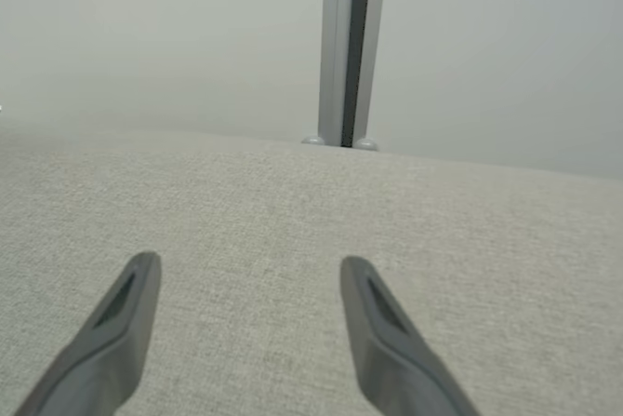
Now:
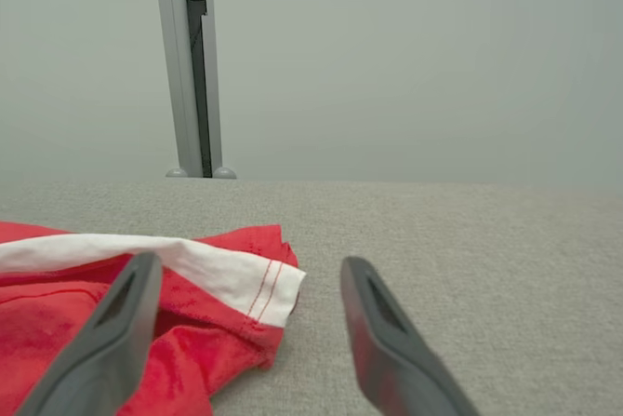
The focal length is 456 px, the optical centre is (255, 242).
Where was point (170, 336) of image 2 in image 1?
hidden
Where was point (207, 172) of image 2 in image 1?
[347, 142]
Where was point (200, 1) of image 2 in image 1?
out of view
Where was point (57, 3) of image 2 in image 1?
out of view
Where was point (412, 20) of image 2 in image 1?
out of view
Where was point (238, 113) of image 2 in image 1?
[394, 79]
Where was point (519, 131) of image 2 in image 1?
out of view
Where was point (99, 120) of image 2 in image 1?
[239, 77]
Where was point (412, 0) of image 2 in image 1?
out of view
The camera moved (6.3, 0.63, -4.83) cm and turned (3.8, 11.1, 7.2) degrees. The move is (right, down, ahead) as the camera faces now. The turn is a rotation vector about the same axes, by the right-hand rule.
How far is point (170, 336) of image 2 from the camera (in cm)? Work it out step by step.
In image 1: hidden, so can't triangulate
Estimated depth: about 19.6 cm
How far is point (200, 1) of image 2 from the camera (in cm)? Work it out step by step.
In image 1: out of view, so can't triangulate
Estimated depth: about 60.4 cm
